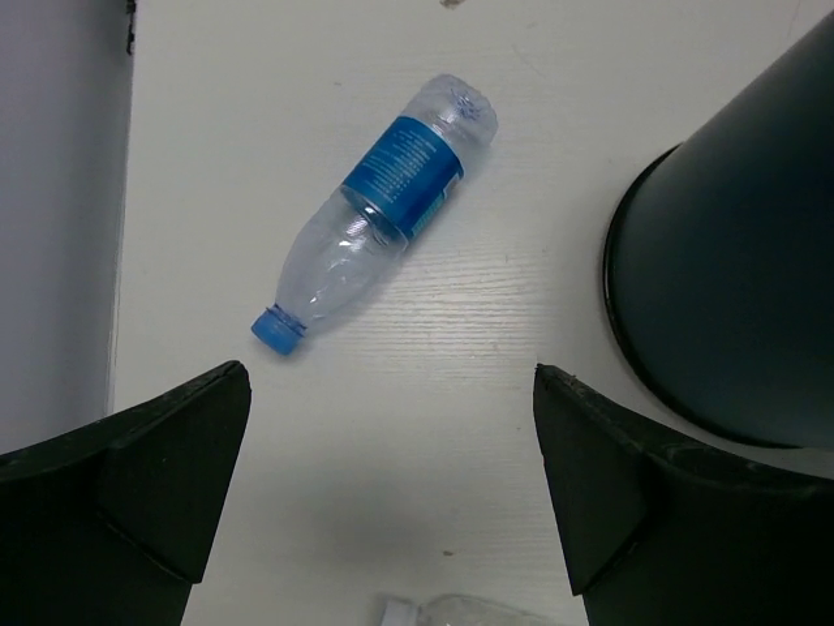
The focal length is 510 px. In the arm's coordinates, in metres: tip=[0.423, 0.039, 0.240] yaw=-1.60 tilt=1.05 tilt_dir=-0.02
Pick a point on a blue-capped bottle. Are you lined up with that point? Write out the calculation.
Blue-capped bottle: pixel (386, 201)
Spot straight below the gripper: (408, 392)
Gap right in the picture: about -0.012 m
Gap up in the picture: about 0.120 m
Picture right, in the arm's axes = (cos(yaw), sin(yaw)) = (cos(-1.60), sin(-1.60)) = (-0.029, -1.000)
Picture up, in the arm's axes = (-sin(yaw), cos(yaw)) = (1.000, -0.029)
Move = gap right * picture right + gap up * picture up = -0.012 * (-0.029, -1.000) + 0.120 * (1.000, -0.029) = (0.120, 0.009) m
Target = tip + move = (0.423, 0.039) + (0.120, 0.009) = (0.543, 0.048) m
Distance to move = sqrt(0.120^2 + 0.009^2) = 0.120 m
Lined up (within 0.02 m)? 0.120 >= 0.02, so no
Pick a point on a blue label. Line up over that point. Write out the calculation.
Blue label: pixel (407, 175)
Spot straight below the gripper: (408, 392)
Gap right in the picture: about 0.001 m
Gap up in the picture: about 0.136 m
Picture right, in the arm's axes = (cos(yaw), sin(yaw)) = (cos(-1.60), sin(-1.60)) = (-0.029, -1.000)
Picture up, in the arm's axes = (-sin(yaw), cos(yaw)) = (1.000, -0.029)
Move = gap right * picture right + gap up * picture up = 0.001 * (-0.029, -1.000) + 0.136 * (1.000, -0.029) = (0.136, -0.005) m
Target = tip + move = (0.423, 0.039) + (0.136, -0.005) = (0.559, 0.034) m
Distance to move = sqrt(0.136^2 + (-0.005)^2) = 0.136 m
Lined up already (within 0.02 m)? 0.136 >= 0.02, so no
